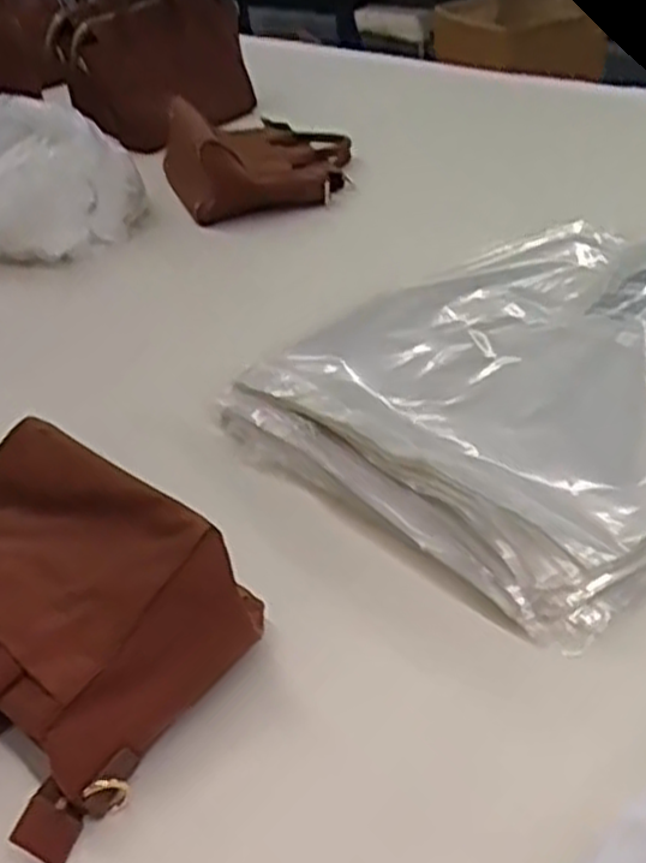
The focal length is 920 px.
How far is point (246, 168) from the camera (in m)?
1.177
